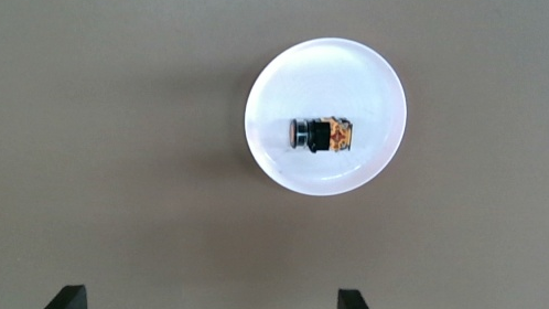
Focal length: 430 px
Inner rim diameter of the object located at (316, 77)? Approximately 18 centimeters.
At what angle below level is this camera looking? Approximately 71 degrees.
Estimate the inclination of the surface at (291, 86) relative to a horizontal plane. Approximately 5 degrees.
